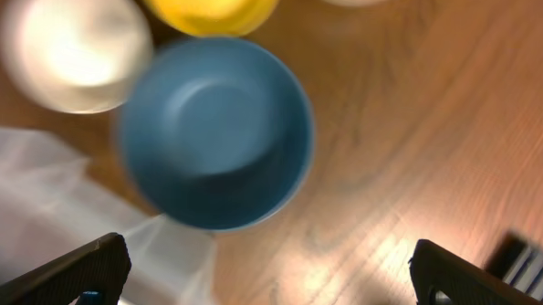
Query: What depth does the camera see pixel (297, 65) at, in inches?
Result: It's 12.3 inches away.
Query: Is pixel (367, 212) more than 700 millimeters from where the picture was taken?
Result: no
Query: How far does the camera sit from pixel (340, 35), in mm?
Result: 311 millimeters from the camera.
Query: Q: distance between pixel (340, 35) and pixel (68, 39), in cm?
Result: roughly 28.1 centimeters
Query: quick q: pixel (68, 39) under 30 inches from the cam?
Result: yes
